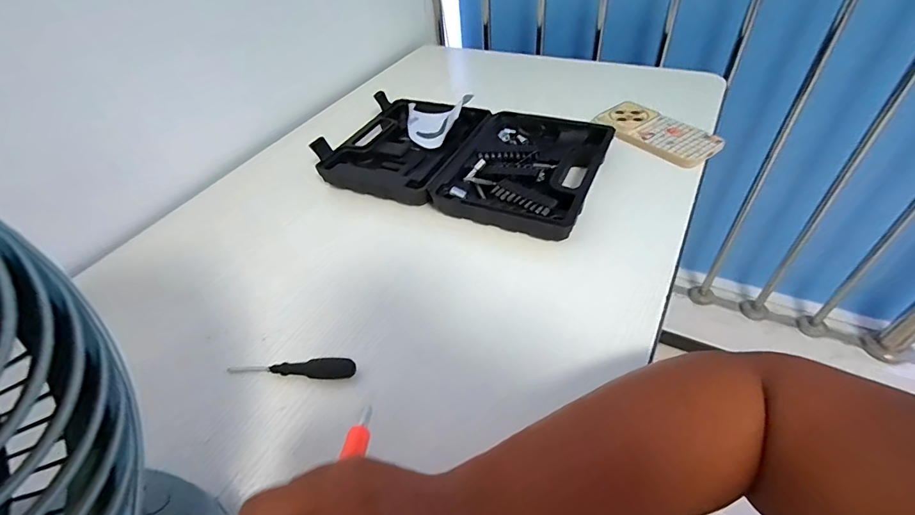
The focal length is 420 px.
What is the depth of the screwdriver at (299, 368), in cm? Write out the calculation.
Opposite edges: (228, 368), (356, 368)
True size across the view ≈ 11.1 cm
Size in the image = 356 − 228 = 128 px
Depth = focal length × true size / size in the image = 420 × 11.1 / 128 = 36.4 cm
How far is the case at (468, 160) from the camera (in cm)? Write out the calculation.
Opposite edges: (310, 142), (589, 189)
True size across the view ≈ 36.7 cm
Size in the image = √((589 − 310)² + (189 − 142)²) = 283 px
Depth = focal length × true size / size in the image = 420 × 36.7 / 283 = 54.5 cm
